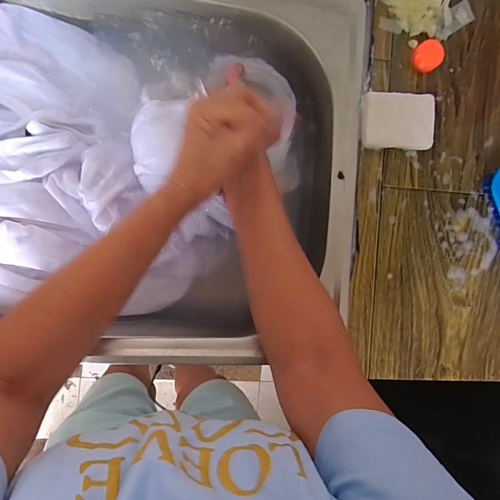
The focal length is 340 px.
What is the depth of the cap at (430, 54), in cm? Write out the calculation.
Edges: (428, 39), (428, 73)
Actual span ≈ 3.8 cm
Span in pixels = 73 − 39 = 34 px
Depth = focal length × actual span ÷ span in pixels = 340 × 3.8 ÷ 34 = 38.0 cm
